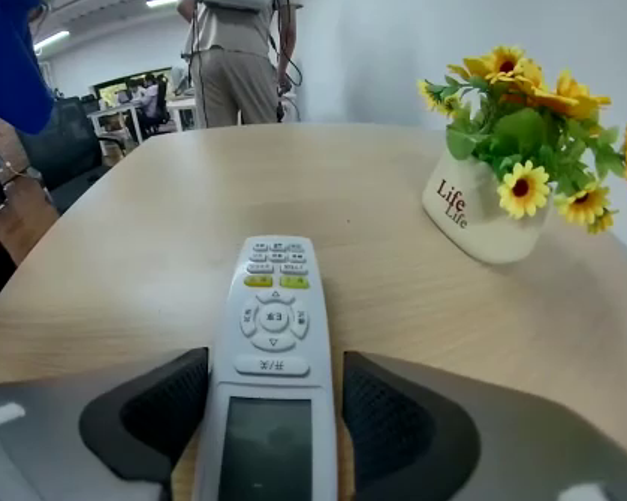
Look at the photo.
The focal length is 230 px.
[request] What's the additional depth of point (162,217) compared with point (352,323)?
[reply] 0.062 m.
[request] Of point (174,373) and point (346,229), which lies nearer to the camera?
[reply] Point (174,373).
[request] Depth check: which is nearer the camera, point (407,207) or point (344,313)?
[reply] Point (344,313).
